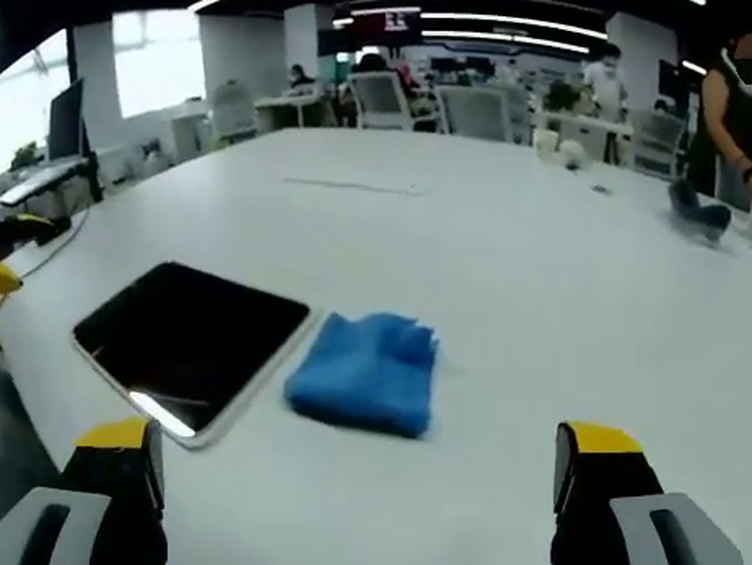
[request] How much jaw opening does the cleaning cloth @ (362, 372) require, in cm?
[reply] 9.0
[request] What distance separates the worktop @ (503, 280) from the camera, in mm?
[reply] 327
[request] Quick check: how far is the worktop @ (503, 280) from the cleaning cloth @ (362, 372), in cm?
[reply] 19.6
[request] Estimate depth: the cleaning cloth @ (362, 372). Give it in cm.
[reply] 21.6
